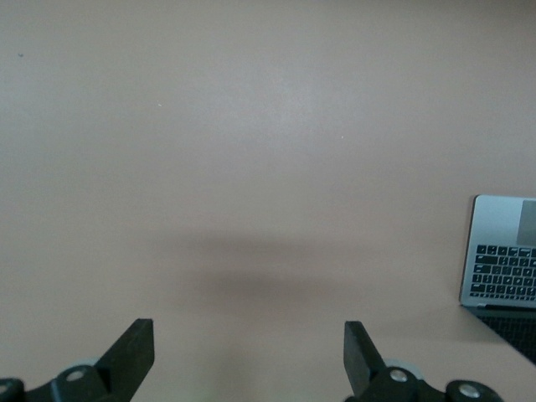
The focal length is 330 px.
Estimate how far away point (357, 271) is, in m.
0.60
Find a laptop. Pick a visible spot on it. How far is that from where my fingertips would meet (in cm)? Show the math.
Where the fingertips would meet: at (250, 327), depth ≈ 16.4 cm
Laptop: at (497, 292), depth ≈ 60.1 cm
Forward = object depth - fingertip depth = 60.1 - 16.4 = 43.7 cm
Right of the fingertips ≈ 43.5 cm
Down from the fingertips ≈ 10.2 cm
Total distance = √(forward² + right² + down²) = √(43.7² + 43.5² + 10.2²) = 62.5 cm
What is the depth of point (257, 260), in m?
0.61
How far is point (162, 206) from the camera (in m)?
0.60
